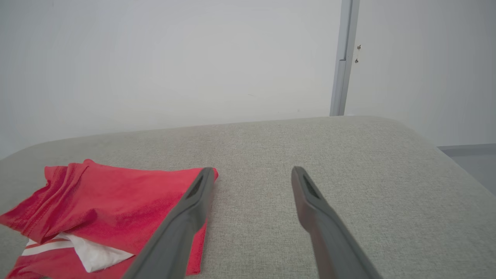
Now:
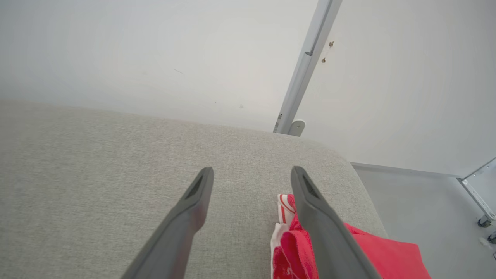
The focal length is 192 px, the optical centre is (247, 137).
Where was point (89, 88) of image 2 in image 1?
[193, 119]
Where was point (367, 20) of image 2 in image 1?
[383, 22]
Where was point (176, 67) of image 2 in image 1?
[247, 92]
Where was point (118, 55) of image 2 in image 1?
[211, 93]
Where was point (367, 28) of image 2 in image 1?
[385, 28]
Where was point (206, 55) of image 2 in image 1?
[267, 79]
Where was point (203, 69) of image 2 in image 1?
[266, 89]
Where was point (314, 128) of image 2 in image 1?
[366, 121]
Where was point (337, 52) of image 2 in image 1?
[366, 52]
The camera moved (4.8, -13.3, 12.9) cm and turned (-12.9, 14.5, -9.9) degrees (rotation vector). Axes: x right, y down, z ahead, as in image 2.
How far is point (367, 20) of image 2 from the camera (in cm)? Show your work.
Same point in image 1: (383, 22)
Lens distortion: small
Corrected for the turn = (383, 22) rotated by (12.9, -14.5, 9.9) degrees = (354, 1)
Shift in y = 1 - 20 = -19 px
Pixels from centre = 1 - 137 = -136 px
Depth = (focal length · move down - pixels from centre · move ahead) / shift = (192 · (-13.3) - (-136) · 12.9) / (-19) = (-2553.6 - (-1754.4)) / (-19) = -799.2 / (-19) = 42.1 cm
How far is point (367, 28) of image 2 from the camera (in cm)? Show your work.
Same point in image 1: (385, 28)
Lens distortion: small
Corrected for the turn = (385, 28) rotated by (12.9, -14.5, 9.9) degrees = (354, 8)
Shift in y = 8 - 28 = -20 px
Pixels from centre = 8 - 137 = -129 px
Depth = (focal length · move down - pixels from centre · move ahead) / shift = (192 · (-13.3) - (-129) · 12.9) / (-20) = (-2553.6 - (-1664.1)) / (-20) = -889.5 / (-20) = 44.5 cm
